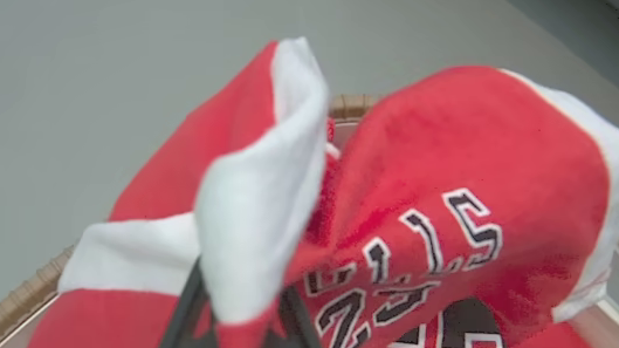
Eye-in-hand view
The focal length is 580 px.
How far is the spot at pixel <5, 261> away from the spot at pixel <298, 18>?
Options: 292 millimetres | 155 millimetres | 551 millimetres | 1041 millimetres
292 millimetres
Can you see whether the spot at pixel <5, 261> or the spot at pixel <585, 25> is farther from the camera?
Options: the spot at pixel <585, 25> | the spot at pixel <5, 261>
the spot at pixel <585, 25>
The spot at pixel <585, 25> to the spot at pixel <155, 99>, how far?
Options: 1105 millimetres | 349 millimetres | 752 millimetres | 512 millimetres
349 millimetres
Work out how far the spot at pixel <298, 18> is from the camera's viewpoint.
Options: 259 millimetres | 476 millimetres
476 millimetres
